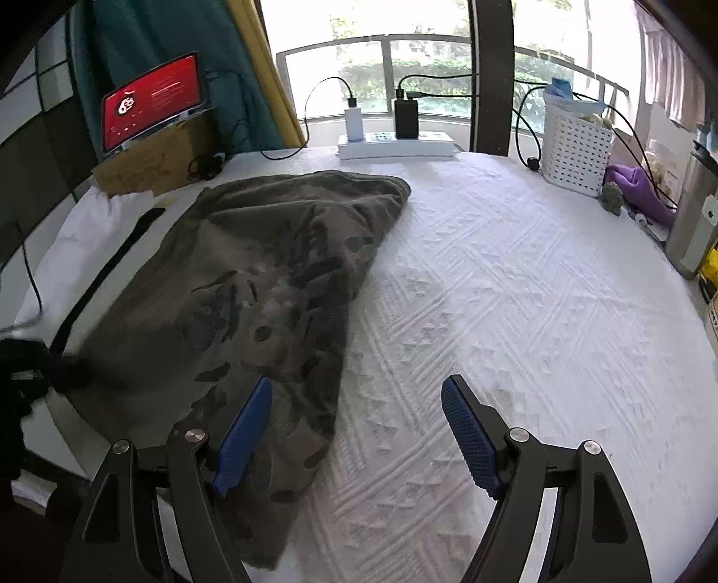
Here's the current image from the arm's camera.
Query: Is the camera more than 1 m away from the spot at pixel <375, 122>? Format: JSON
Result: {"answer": true}
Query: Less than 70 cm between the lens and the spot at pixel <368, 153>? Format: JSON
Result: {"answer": true}
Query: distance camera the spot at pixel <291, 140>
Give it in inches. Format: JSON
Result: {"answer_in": 18.5}
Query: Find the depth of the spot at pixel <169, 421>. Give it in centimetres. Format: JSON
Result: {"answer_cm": 12.8}
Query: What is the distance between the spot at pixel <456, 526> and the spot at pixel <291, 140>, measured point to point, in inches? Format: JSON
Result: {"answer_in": 23.8}
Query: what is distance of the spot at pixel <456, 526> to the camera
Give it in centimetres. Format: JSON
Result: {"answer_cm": 9.6}
